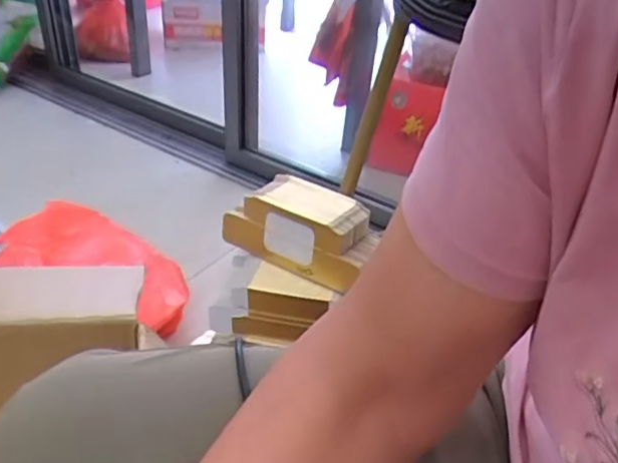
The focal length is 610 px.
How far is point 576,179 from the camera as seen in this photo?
214 millimetres

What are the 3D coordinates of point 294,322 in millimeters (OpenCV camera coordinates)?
(-18, 110, 740)

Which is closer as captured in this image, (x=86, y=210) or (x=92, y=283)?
(x=92, y=283)

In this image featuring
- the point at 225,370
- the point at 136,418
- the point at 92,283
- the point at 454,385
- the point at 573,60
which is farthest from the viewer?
the point at 92,283

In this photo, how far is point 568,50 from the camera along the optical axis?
0.200 metres

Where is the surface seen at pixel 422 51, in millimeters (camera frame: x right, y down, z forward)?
(264, -418, 1416)

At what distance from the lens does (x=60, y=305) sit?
0.865m

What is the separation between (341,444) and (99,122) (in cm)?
172.1

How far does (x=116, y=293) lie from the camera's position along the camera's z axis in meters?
0.879

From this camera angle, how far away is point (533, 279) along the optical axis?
0.847 ft

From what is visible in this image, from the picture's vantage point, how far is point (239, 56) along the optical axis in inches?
50.75

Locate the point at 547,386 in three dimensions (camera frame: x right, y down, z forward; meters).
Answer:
(0.106, 0.069, 0.273)

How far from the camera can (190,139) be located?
5.776ft

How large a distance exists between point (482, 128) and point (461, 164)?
1.7 centimetres

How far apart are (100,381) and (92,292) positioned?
0.540 metres

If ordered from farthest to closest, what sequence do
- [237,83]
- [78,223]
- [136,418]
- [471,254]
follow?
[237,83] > [78,223] > [136,418] > [471,254]

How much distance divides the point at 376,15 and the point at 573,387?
53.36 inches

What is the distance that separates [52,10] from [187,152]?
849 millimetres

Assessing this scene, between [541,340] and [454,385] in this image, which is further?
[454,385]

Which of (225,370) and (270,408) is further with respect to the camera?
(225,370)

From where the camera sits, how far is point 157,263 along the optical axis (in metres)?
1.122

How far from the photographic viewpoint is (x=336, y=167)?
173.4 centimetres

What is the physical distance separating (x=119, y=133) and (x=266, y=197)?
117.2 centimetres
